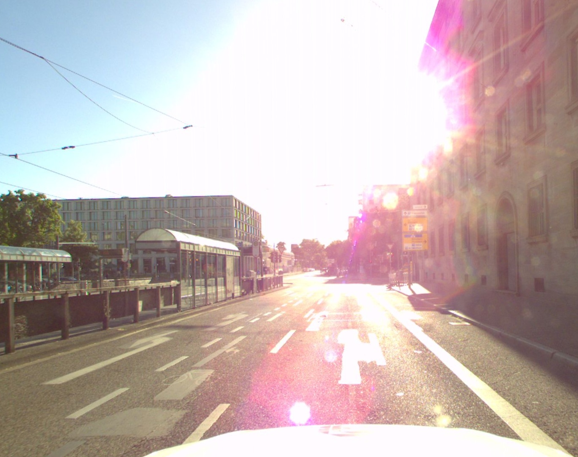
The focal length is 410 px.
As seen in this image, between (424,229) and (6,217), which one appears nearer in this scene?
(424,229)

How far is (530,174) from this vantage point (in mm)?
15736

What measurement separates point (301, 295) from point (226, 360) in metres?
17.4

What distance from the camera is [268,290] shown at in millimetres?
29431

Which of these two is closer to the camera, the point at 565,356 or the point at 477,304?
the point at 565,356

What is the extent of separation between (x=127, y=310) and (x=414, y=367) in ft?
28.3

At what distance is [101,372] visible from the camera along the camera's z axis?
6.62 metres

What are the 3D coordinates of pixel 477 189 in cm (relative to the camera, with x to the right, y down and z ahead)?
(1083, -219, 2247)

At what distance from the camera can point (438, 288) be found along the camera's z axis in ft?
81.2

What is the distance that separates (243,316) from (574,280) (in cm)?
1103

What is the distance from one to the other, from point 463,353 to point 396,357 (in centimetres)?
125

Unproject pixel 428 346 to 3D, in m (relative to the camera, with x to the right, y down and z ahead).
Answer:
(2.74, 2.25, 7.53)

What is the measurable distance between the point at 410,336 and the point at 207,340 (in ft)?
14.9

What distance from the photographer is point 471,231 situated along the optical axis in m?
23.7

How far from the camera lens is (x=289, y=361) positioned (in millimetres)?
6800

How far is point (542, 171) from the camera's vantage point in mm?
14801

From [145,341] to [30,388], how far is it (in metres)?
3.40

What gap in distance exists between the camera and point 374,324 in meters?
10.8

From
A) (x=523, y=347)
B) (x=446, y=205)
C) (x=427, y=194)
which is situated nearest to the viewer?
(x=523, y=347)

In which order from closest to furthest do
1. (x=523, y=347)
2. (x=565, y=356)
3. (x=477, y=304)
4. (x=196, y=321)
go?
1. (x=565, y=356)
2. (x=523, y=347)
3. (x=196, y=321)
4. (x=477, y=304)

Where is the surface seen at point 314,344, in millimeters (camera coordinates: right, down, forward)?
(554, 2338, 8190)

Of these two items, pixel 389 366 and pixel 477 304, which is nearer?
pixel 389 366

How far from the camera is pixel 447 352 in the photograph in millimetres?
6839
